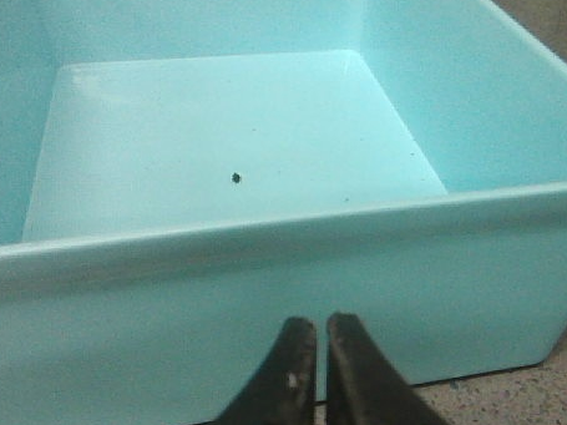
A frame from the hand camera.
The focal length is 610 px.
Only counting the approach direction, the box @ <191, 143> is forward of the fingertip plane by 25.1 cm.
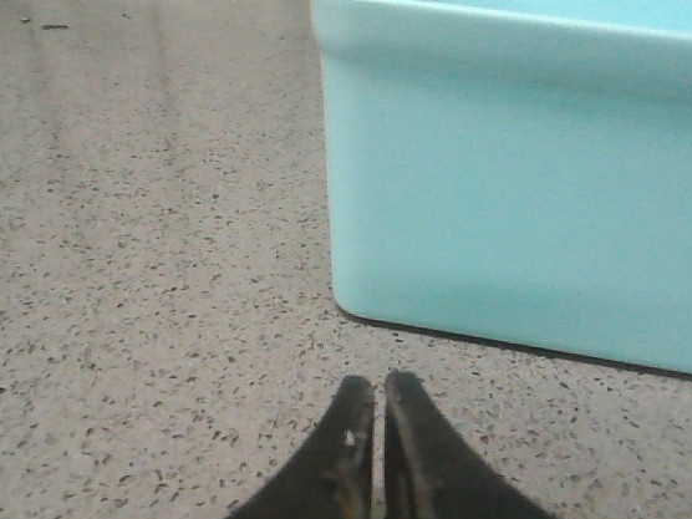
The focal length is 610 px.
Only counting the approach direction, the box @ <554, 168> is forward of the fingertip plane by 5.9 cm.
